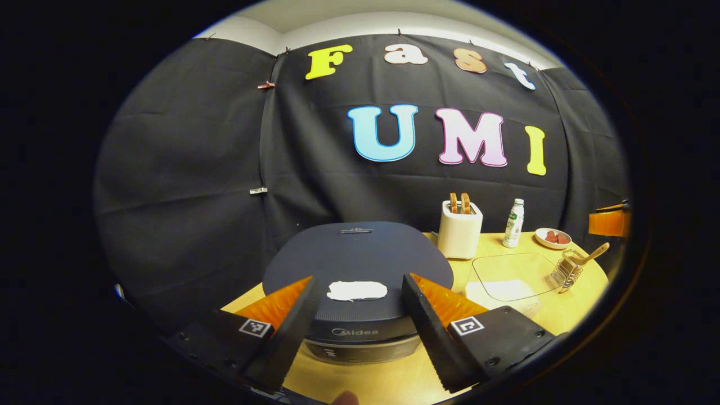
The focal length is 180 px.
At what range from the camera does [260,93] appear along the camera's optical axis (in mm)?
754

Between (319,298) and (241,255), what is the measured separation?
2.915 feet

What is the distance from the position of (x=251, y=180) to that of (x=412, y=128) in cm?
86.4

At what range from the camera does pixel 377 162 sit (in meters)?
0.787

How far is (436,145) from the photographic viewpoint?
71.7 centimetres

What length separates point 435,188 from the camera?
758 mm

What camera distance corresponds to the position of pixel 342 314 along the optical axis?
0.116 metres

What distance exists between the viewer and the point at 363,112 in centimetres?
74.1

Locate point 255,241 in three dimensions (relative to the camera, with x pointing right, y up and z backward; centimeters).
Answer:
(-58.4, -24.5, -86.7)

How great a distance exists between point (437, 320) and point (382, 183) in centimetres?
75.4

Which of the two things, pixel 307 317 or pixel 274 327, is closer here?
pixel 274 327

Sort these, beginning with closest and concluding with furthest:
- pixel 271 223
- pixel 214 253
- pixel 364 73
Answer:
pixel 214 253, pixel 364 73, pixel 271 223

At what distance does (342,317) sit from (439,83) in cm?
101.2

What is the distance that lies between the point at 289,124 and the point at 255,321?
3.210 feet

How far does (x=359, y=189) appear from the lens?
82.7cm

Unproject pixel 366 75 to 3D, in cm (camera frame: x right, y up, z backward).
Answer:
(3.4, 73.3, -68.8)

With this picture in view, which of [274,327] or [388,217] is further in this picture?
[388,217]

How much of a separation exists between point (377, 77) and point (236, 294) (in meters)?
1.457

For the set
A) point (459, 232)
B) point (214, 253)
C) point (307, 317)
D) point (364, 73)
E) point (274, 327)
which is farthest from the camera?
point (364, 73)

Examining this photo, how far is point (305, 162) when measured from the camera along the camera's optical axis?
840mm

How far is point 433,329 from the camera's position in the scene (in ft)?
0.218

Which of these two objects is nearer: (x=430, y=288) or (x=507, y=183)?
(x=430, y=288)

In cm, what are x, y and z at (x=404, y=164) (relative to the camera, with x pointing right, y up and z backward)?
(20.0, 19.5, -76.6)
